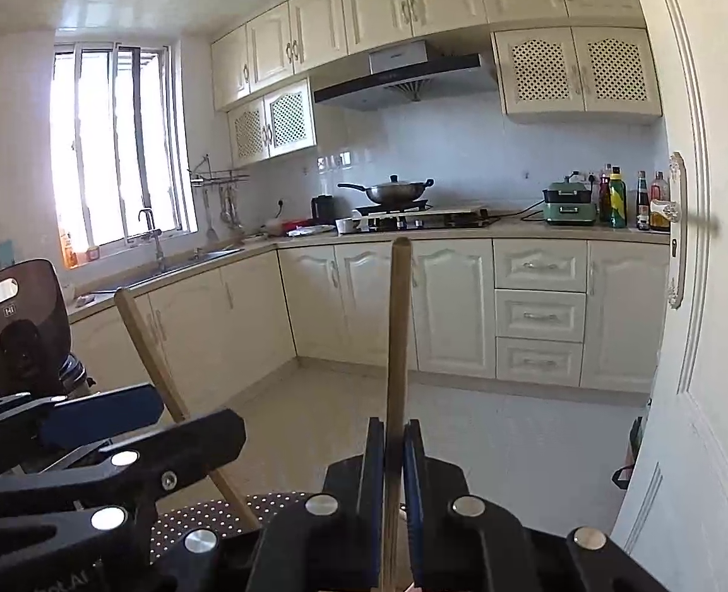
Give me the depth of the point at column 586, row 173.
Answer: 160.5 cm.
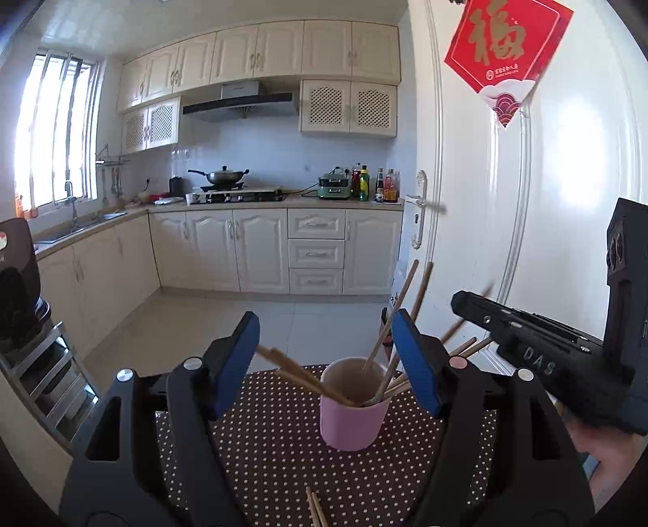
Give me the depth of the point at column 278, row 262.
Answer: 175.4 cm.
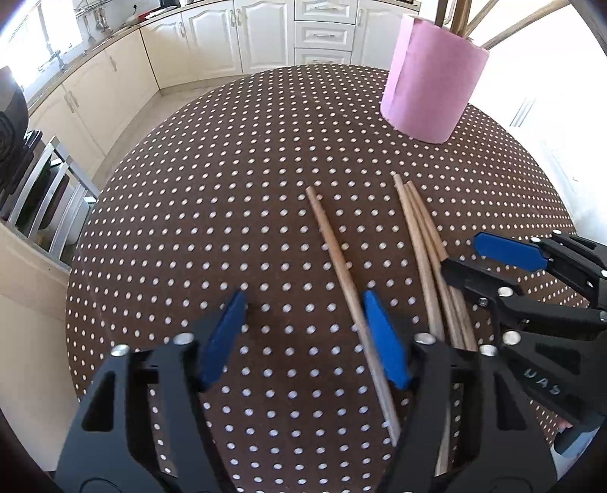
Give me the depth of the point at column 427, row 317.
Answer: 10.8 cm.
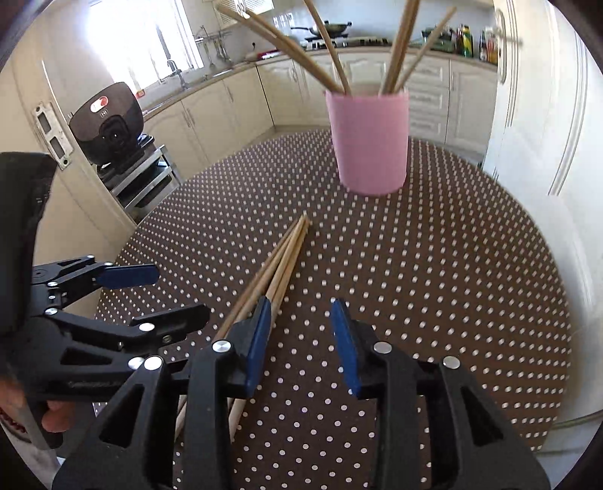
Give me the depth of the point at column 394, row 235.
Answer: 19.3 cm.
